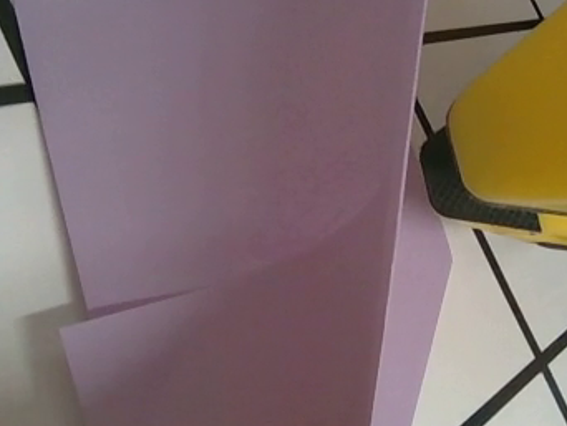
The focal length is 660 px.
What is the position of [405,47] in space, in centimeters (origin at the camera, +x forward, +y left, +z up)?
(17.7, -3.3, 4.5)

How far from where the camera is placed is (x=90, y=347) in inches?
4.39

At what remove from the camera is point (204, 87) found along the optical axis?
5.72 inches

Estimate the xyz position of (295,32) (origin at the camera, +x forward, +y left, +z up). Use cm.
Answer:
(16.6, -0.3, 4.5)

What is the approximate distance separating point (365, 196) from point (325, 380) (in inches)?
1.87

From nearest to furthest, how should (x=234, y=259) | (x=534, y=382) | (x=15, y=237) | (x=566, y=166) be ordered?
(x=566, y=166), (x=15, y=237), (x=234, y=259), (x=534, y=382)

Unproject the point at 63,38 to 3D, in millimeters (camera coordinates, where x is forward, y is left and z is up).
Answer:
(130, 41, 33)

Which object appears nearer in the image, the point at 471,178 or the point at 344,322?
the point at 471,178

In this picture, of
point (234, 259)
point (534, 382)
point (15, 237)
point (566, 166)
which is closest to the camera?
point (566, 166)

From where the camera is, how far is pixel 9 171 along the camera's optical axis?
0.378 ft

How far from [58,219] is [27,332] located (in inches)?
0.80

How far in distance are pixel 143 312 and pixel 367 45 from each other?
0.314ft

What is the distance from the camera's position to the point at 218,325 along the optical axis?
0.127 meters

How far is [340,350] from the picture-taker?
13.9 centimetres

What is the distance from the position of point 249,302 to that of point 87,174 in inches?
1.53

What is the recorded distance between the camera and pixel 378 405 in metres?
0.140

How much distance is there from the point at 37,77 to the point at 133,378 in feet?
0.187

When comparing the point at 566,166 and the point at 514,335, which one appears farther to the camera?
the point at 514,335

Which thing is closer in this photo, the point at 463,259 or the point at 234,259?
the point at 234,259

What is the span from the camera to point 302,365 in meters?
0.133

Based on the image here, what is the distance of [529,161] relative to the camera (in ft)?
0.270

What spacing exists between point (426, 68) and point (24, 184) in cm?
12.3

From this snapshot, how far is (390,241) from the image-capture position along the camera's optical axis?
15.8 centimetres
